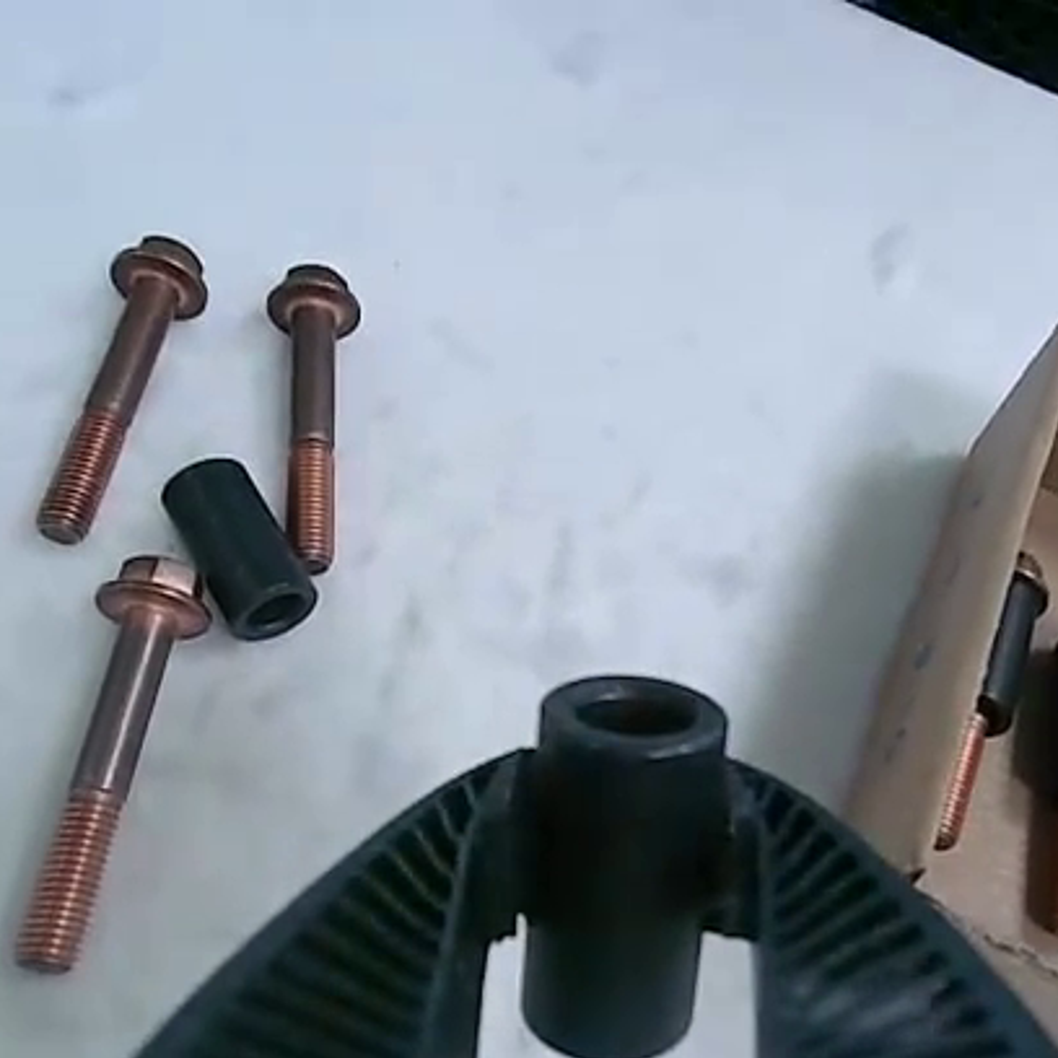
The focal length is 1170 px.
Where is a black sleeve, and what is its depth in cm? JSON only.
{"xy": [621, 872], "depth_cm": 12.1}
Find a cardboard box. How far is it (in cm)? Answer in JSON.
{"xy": [952, 652], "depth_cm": 22.9}
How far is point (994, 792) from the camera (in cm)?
26.1
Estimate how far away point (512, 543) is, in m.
0.270
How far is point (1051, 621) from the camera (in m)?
0.294
